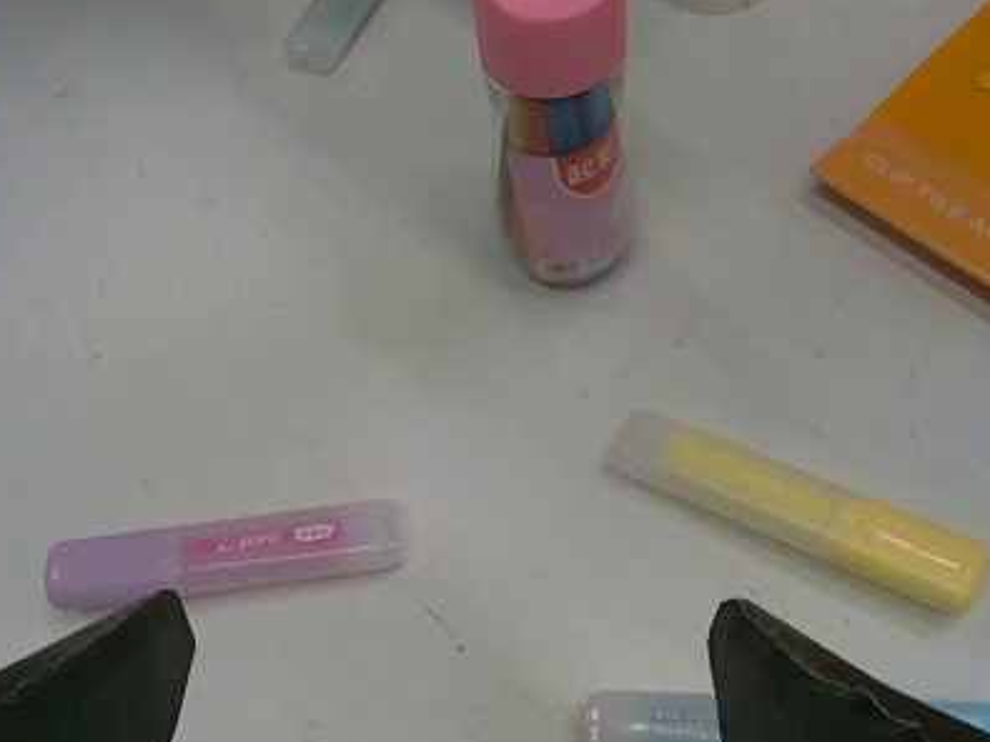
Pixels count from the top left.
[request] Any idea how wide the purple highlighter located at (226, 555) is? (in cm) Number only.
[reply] 2.2
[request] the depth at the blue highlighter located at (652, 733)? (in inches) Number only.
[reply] 11.3
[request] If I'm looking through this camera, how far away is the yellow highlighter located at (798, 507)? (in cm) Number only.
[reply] 30.0
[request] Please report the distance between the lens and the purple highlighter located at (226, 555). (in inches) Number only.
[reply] 12.5
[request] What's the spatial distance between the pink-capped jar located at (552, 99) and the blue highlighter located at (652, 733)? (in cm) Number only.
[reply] 18.4
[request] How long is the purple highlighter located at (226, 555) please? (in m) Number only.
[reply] 0.118
